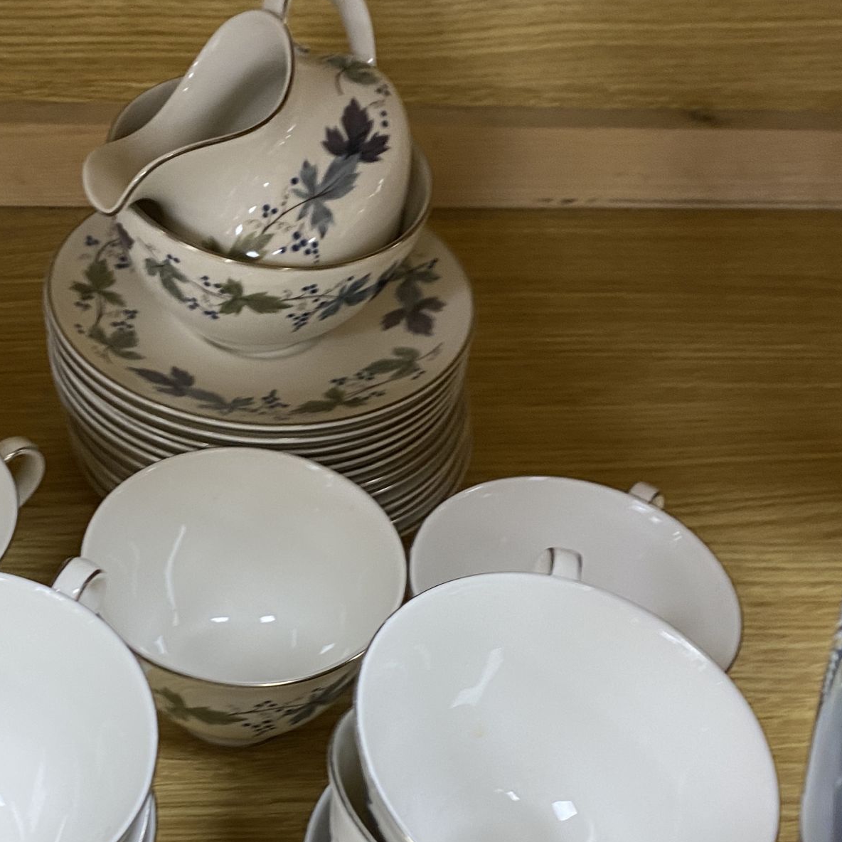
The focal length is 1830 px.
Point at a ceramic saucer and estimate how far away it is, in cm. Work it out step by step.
Position in the image: (254, 382)
Edge pixels: (50, 317), (459, 355)
Size in the image = sqrt((459 - 50)**2 + (355 - 317)**2) = 411 px
Actual size ~ 14.0 cm
Depth = focal length * actual size / size in the image = 1830 * 14.0 / 411 = 62.3 cm
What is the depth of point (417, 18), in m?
0.74
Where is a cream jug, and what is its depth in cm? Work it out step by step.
Position in the image: (266, 139)
Edge pixels: (87, 188), (402, 104)
Size in the image = sqrt((402 - 87)**2 + (188 - 104)**2) = 326 px
Actual size ~ 10.6 cm
Depth = focal length * actual size / size in the image = 1830 * 10.6 / 326 = 59.5 cm
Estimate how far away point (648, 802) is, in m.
0.53
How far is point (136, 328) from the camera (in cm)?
63.0
